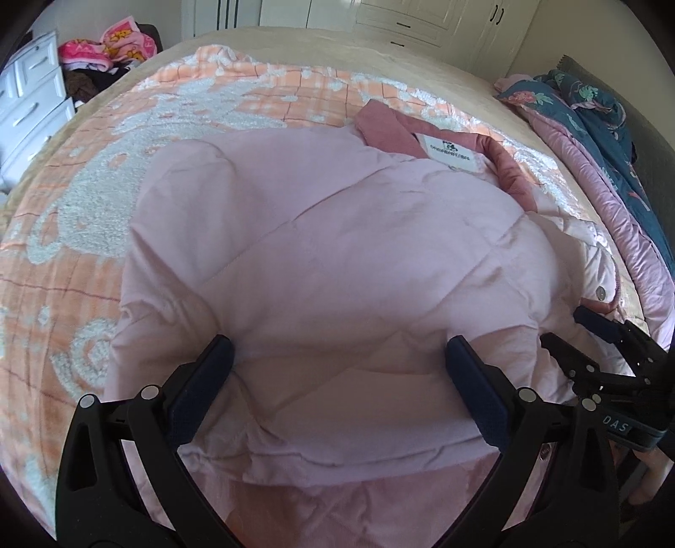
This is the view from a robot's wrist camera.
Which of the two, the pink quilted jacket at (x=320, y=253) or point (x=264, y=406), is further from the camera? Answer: pink quilted jacket at (x=320, y=253)
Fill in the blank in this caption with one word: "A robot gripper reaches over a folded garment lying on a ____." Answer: Bed
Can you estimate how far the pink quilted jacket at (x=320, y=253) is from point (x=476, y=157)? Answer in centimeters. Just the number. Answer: 27.4
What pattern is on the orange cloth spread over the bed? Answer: Checks with pale raised motifs
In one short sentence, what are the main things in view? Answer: A folded pink garment on a bed, an orange patterned cloth, black gripper parts, bedding, white drawers and pale cabinets are in view.
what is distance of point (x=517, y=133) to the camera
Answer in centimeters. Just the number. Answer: 54.9
